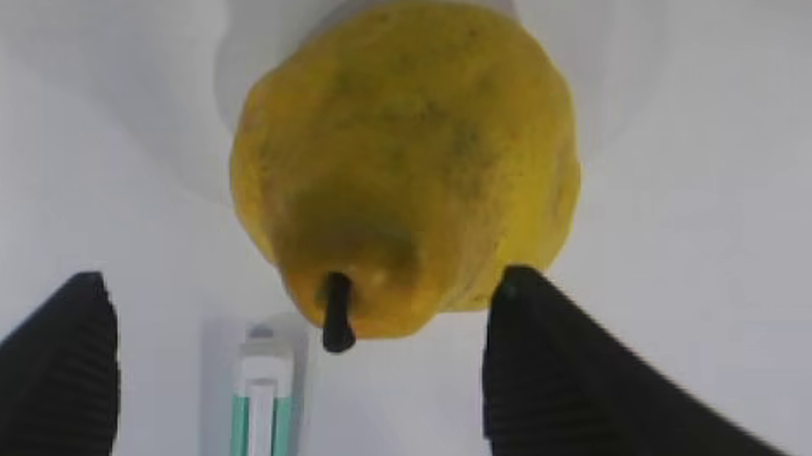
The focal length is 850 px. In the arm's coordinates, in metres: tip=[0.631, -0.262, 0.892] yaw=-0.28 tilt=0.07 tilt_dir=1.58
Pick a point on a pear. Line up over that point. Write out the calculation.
Pear: pixel (408, 171)
Going straight down, the gripper lands at: (295, 229)
Error right in the image ≈ 0.019 m
Error up in the image ≈ 0.006 m
Image right, in the arm's axes = (cos(yaw), sin(yaw)) = (cos(-0.28), sin(-0.28)) = (0.961, -0.276)
Image up, in the arm's axes = (-sin(yaw), cos(yaw)) = (0.276, 0.961)
Move = error right * image right + error up * image up = 0.019 * (0.961, -0.276) + 0.006 * (0.276, 0.961) = (0.020, 0.001) m
New position = tip + move = (0.631, -0.262) + (0.020, 0.001) = (0.651, -0.261) m
Distance to move = sqrt(0.020^2 + 0.001^2) = 0.02002 m
Lined up before moving (within 0.02 m)? 0.02002 >= 0.02, so no
